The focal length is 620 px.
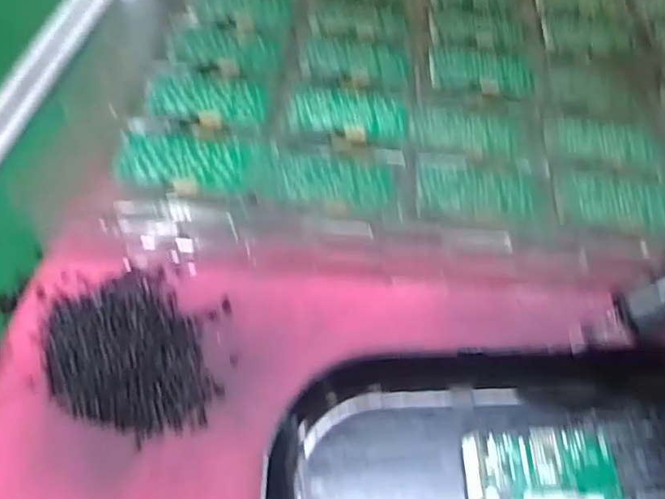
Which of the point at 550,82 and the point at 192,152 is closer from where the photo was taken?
the point at 192,152

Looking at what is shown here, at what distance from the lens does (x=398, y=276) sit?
45.5 centimetres

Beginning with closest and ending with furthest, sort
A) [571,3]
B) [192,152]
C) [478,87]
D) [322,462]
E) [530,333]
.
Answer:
[322,462]
[530,333]
[192,152]
[478,87]
[571,3]

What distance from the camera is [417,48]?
0.580 metres

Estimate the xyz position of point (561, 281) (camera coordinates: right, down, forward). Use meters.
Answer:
(0.168, 0.023, 0.445)

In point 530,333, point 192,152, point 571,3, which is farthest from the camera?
point 571,3

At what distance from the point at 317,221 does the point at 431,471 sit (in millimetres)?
187

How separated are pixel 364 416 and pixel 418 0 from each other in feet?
1.407

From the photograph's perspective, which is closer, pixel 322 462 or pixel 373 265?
pixel 322 462

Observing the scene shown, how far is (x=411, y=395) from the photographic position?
0.425 meters

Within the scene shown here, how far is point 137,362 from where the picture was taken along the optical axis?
1.463 feet

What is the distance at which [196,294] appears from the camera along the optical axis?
0.478 meters

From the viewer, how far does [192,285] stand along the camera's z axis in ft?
1.584

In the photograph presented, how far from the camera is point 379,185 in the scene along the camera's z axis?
1.581ft

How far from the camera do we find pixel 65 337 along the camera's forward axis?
0.457 m

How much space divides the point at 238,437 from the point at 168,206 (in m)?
0.173

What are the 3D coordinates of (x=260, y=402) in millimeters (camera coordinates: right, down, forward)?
(-47, 101, 434)

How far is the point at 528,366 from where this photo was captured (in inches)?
16.77

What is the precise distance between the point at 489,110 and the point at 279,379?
0.293 meters

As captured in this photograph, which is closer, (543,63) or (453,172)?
(453,172)

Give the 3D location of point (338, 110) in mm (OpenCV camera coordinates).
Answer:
(6, -117, 518)

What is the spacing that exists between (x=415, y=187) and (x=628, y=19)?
33.1 centimetres

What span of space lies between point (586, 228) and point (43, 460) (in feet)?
1.315
